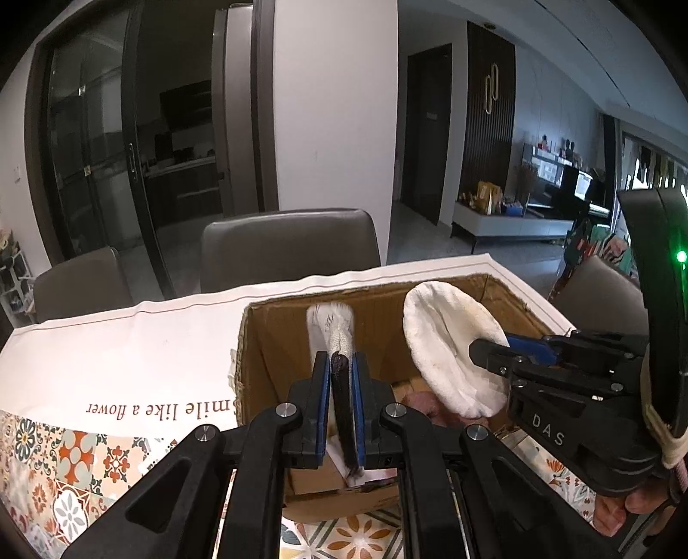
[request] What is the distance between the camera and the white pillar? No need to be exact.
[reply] 989 millimetres
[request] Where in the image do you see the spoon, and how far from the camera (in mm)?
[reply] not in frame
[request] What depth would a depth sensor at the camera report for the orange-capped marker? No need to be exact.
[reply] not in view
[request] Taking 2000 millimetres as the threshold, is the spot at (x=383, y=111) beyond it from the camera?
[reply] no
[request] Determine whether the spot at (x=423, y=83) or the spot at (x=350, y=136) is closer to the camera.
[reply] the spot at (x=350, y=136)
